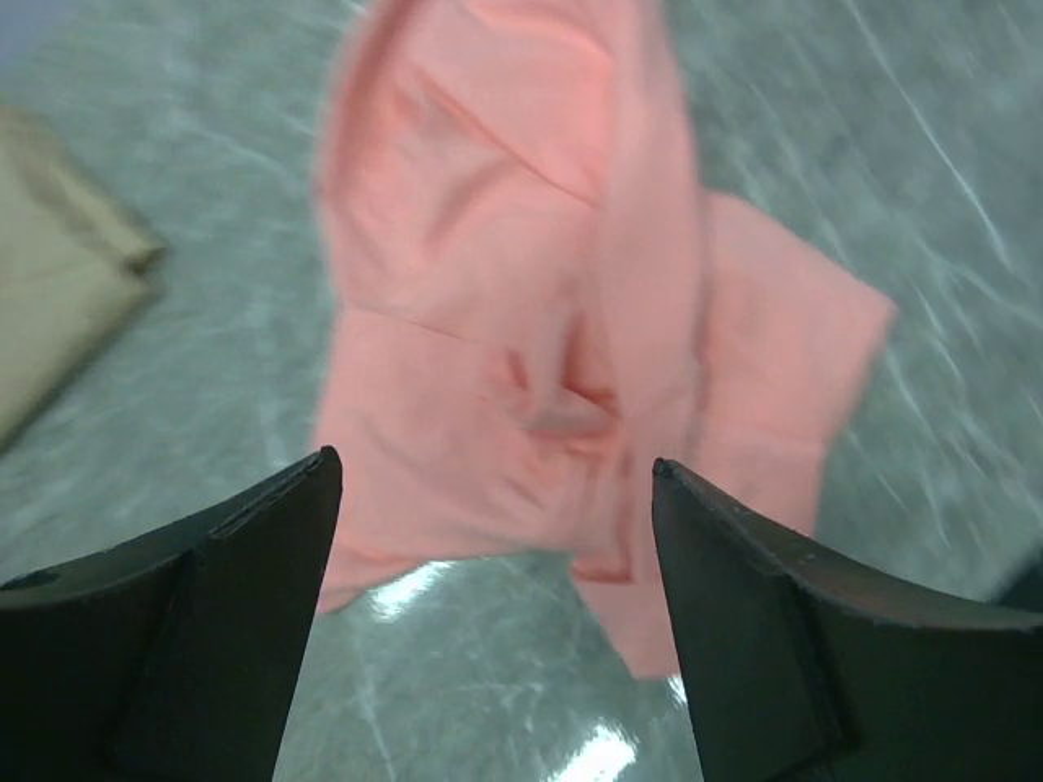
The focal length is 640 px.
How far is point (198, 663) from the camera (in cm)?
8.5
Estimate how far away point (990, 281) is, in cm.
34.3
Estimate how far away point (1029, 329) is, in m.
0.336
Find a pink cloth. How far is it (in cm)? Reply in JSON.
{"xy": [566, 316], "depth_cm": 36.4}
